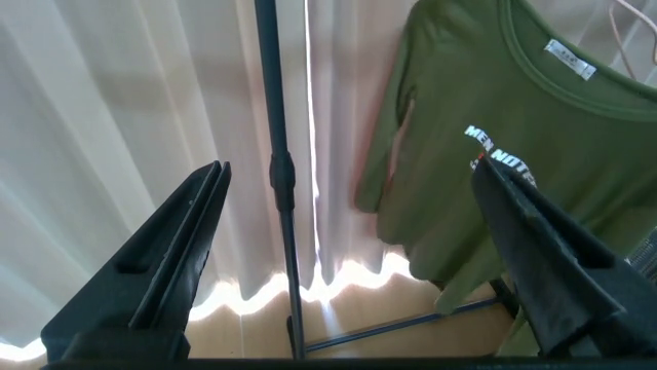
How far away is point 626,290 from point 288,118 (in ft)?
2.122

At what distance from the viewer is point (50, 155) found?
0.650 metres

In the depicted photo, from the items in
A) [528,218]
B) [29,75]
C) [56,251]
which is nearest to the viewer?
[528,218]

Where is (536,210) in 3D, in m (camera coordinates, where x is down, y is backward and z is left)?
(0.010, -0.123, -0.078)

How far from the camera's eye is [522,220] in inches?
4.76

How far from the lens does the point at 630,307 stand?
87 mm

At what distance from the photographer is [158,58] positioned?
23.07 inches

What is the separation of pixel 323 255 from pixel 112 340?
0.960 m

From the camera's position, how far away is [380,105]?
721mm

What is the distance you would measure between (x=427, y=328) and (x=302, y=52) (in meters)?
0.889

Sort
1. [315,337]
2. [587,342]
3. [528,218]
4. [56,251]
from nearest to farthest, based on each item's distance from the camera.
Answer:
1. [587,342]
2. [528,218]
3. [56,251]
4. [315,337]

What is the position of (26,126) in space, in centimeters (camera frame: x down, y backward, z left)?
(-10.0, -60.1, 53.8)

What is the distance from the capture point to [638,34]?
74.0 centimetres

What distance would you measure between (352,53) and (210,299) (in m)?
0.899

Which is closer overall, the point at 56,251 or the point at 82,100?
the point at 82,100

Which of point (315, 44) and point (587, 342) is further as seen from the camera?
point (315, 44)

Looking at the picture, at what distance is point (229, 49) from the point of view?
599 mm

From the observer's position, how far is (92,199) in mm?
743

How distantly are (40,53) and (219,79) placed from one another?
0.895 feet

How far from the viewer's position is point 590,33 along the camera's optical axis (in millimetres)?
720

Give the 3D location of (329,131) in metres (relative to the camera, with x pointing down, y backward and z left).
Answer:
(-0.114, -0.736, -0.008)

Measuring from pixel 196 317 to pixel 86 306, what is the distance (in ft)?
3.703
